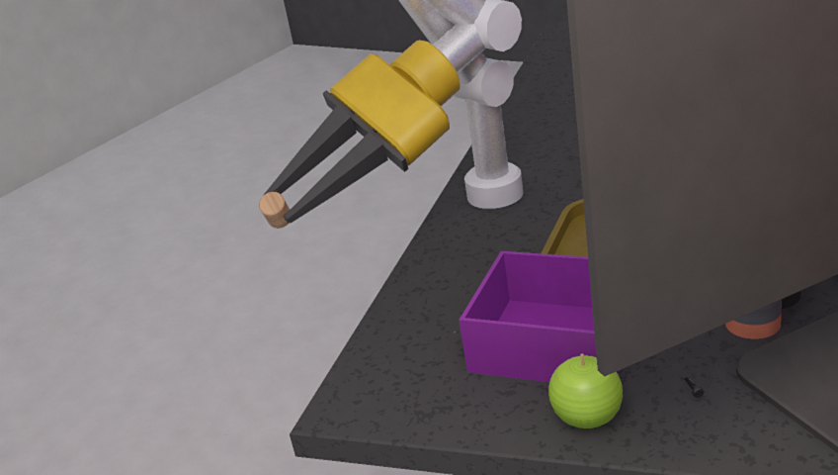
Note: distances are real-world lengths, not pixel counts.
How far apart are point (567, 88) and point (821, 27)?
2.811ft

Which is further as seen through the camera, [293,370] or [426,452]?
[293,370]

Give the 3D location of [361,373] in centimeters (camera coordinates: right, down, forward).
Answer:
(-5.5, 12.9, 92.7)

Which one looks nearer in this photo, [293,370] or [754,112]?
[754,112]

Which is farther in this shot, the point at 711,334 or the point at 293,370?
the point at 293,370

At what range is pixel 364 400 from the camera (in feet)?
2.924

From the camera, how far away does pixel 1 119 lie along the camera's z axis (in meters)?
3.828

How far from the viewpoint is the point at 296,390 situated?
97.25 inches

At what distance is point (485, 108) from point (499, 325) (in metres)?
0.343

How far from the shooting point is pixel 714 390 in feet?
2.718

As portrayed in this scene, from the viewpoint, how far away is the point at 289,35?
504.0cm

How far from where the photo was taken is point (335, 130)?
100.0 centimetres

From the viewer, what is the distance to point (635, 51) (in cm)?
56.8

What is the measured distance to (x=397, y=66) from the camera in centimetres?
100.7

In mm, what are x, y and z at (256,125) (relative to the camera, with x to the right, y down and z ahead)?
(-686, -474, 4140)

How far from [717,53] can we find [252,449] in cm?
189.4

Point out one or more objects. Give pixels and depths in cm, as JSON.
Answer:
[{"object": "cylinder", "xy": [274, 209], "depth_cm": 96.8}]

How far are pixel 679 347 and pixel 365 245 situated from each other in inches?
87.56
